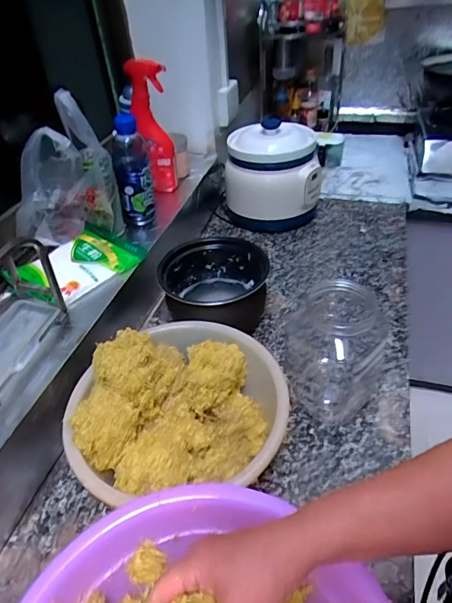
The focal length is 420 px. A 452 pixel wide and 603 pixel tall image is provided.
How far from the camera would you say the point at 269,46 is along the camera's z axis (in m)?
1.32

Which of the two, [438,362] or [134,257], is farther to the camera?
[438,362]

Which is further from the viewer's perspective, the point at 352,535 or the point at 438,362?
the point at 438,362

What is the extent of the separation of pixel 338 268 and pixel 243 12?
861 mm

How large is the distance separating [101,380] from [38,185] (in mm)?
353

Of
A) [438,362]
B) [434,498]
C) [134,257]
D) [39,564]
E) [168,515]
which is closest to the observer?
[434,498]

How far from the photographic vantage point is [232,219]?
42.47 inches

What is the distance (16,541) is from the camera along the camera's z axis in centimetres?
54.0

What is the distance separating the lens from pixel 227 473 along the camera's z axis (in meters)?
0.56

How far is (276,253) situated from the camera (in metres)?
0.99

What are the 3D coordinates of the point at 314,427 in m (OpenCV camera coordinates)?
(0.133, 0.190, 0.637)

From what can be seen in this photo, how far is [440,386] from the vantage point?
4.919 feet

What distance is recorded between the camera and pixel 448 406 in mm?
1496

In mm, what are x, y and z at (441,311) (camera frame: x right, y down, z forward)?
(664, 30, 1299)

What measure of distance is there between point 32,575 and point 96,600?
0.14 m

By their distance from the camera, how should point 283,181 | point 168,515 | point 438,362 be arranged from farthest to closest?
1. point 438,362
2. point 283,181
3. point 168,515

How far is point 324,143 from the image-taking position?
134.4 cm

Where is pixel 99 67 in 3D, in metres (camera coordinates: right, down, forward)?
(-0.297, -0.549, 0.989)

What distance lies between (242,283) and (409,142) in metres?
0.96

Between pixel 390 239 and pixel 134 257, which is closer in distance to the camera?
pixel 134 257

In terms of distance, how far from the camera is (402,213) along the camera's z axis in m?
1.08

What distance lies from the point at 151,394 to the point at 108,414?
0.07 meters

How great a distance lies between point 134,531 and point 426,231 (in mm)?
976
